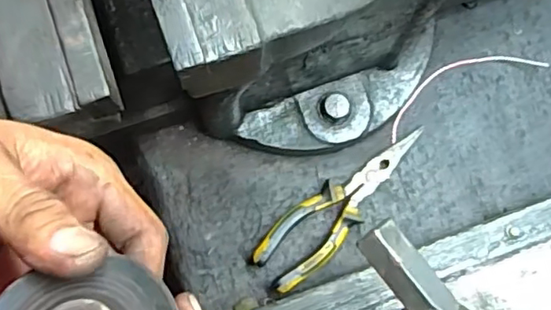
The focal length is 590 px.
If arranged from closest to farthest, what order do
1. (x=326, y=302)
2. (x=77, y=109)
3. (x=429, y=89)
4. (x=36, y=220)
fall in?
(x=36, y=220) → (x=77, y=109) → (x=326, y=302) → (x=429, y=89)

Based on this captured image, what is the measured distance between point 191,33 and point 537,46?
1.391 feet

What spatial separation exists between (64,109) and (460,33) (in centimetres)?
42.5

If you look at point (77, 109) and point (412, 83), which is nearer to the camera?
point (77, 109)

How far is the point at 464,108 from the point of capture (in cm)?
56.9

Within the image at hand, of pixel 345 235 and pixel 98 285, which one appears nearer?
pixel 98 285

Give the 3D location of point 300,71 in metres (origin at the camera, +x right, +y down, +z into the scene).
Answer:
(0.020, -0.066, 0.466)

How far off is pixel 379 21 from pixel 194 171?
22.5 centimetres

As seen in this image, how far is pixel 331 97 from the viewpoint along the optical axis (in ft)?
1.687

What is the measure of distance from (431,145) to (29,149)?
0.406 metres

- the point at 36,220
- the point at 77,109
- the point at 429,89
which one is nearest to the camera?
the point at 36,220

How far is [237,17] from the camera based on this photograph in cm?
28.9

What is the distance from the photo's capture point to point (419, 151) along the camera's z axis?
0.558m

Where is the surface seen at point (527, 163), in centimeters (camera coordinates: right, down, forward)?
(24.0, 0.8, 56.4)

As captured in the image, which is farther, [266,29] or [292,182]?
[292,182]

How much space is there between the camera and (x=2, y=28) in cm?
28.4

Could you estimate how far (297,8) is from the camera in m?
0.302

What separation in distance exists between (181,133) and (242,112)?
0.229 feet

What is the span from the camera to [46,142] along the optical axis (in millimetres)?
248

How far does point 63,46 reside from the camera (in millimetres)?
280

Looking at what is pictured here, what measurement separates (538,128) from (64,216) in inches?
19.20

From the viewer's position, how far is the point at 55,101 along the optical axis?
0.278 metres

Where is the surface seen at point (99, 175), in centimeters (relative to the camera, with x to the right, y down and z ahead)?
(-7.6, 0.9, 25.5)
